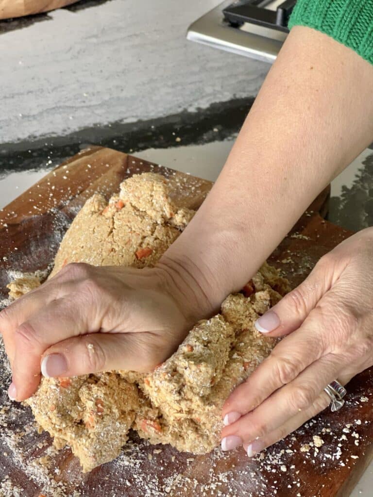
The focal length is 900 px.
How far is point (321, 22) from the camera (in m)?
0.555
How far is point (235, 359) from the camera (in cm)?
55.7
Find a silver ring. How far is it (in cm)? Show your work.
Location: (335, 394)
Opposite edges: (334, 380), (337, 410)
Apparent span = sqrt((337 - 334)**2 + (410 - 380)**2) = 30 px
Physical span ~ 1.9 cm
Distance from the camera = focal length * physical span / apparent span = 900 * 1.9 / 30 = 57.0 cm
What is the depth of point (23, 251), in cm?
66.9
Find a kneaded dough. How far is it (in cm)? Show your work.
Location: (186, 372)
Opposite edges: (148, 439), (159, 175)
Apparent span = sqrt((159 - 148)**2 + (439 - 175)**2) = 264 px
Physical span ~ 15.9 cm
Distance from the camera = focal length * physical span / apparent span = 900 * 15.9 / 264 = 54.2 cm
